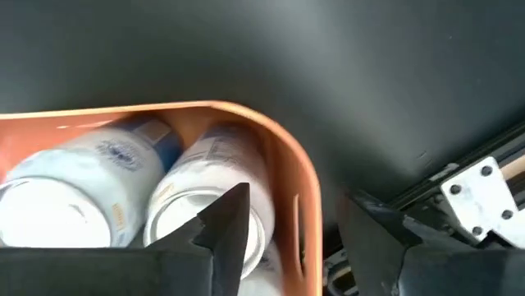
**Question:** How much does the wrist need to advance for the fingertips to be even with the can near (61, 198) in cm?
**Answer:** roughly 0.7 cm

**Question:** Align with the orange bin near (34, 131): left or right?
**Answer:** left

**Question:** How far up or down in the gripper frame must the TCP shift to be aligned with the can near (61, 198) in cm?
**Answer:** down: 0.6 cm

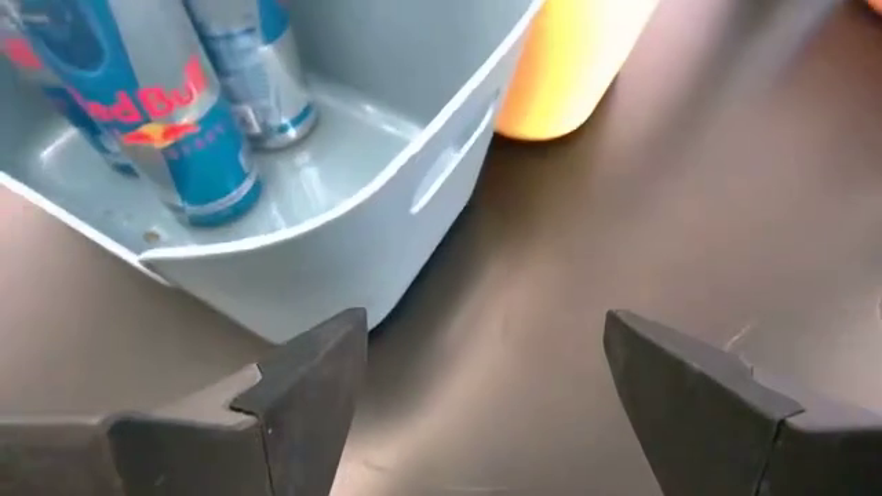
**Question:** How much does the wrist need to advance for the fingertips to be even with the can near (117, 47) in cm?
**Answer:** roughly 8.2 cm

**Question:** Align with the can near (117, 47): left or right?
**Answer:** left

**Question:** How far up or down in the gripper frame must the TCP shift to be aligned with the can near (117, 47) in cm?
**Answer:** up: 7.1 cm

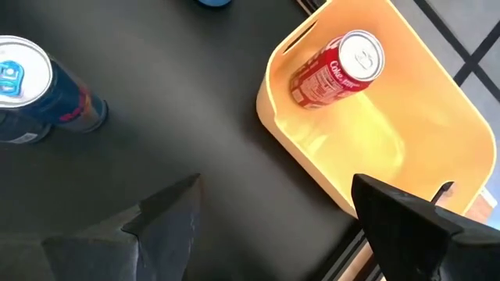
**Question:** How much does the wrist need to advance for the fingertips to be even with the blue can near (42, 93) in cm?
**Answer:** roughly 8.6 cm

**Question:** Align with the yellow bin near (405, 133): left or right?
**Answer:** right

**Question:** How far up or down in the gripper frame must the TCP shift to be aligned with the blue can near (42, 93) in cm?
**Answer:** up: 2.4 cm

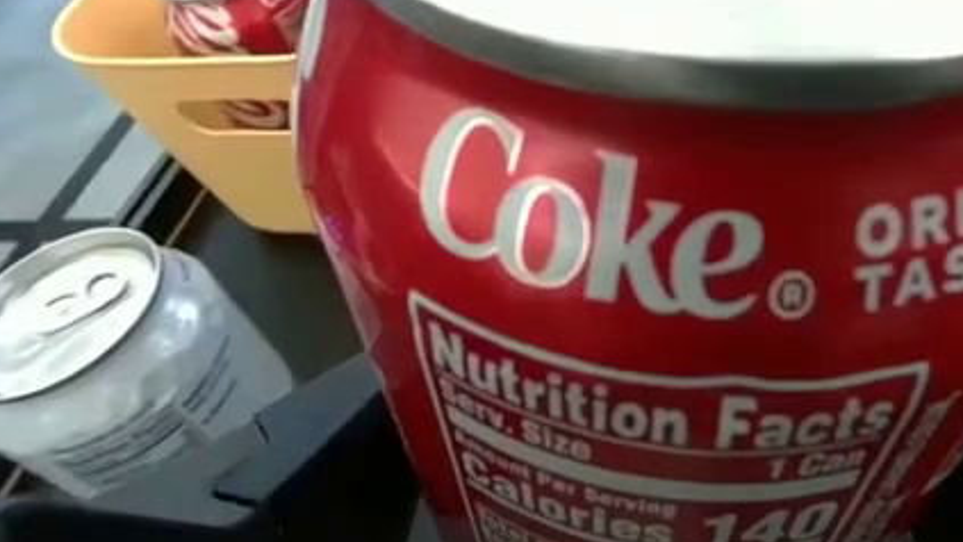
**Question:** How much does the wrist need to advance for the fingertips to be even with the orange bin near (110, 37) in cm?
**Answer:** roughly 23.7 cm

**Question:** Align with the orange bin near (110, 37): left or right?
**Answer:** left

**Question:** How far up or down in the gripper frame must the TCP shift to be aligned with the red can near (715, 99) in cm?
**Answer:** up: 4.9 cm

